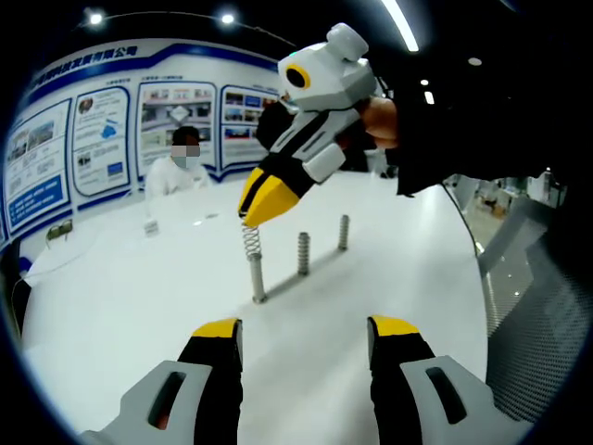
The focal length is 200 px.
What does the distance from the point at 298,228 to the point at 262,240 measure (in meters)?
0.088

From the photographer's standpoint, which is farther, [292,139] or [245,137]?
[245,137]

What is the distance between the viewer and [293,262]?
0.285 metres

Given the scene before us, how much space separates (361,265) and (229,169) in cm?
237.3

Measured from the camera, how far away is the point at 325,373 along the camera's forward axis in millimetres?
124

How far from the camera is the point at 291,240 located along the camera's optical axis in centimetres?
35.5

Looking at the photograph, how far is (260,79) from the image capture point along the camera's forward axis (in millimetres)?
2116

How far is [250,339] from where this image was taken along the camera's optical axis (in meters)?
0.155

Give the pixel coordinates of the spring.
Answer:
(251,241)

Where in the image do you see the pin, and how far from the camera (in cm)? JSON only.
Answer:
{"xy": [257, 279], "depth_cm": 19.3}

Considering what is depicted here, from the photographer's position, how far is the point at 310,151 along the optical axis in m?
0.141

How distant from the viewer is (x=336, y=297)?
0.214 m

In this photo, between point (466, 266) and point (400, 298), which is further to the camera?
point (466, 266)

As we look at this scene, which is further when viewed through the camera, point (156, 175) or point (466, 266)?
point (156, 175)

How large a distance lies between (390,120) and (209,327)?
21.7 centimetres

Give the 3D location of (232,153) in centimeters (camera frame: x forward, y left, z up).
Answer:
(224.0, 86.6, 93.2)

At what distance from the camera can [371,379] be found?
4.44 inches

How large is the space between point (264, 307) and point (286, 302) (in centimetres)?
2.5

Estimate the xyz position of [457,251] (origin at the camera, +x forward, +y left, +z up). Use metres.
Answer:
(0.299, -0.312, -0.048)
